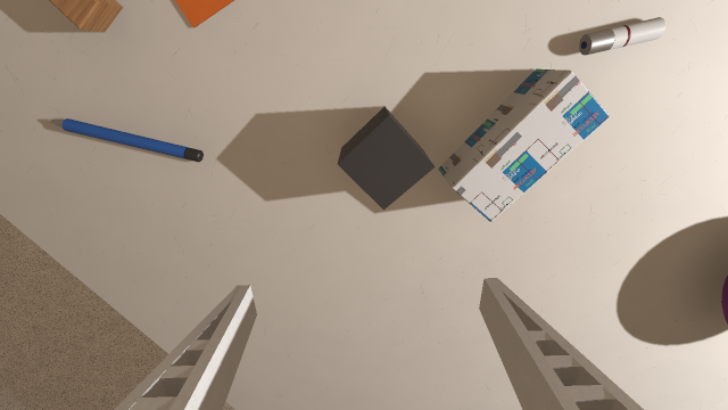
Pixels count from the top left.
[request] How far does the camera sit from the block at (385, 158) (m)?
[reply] about 0.222 meters
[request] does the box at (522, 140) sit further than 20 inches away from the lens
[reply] nope
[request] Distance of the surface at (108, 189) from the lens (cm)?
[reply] about 28.3 centimeters
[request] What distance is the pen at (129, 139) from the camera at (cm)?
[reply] about 25.5 centimeters
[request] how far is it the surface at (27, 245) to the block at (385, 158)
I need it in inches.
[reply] about 70.5 inches
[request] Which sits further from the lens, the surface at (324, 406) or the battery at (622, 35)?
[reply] the surface at (324, 406)
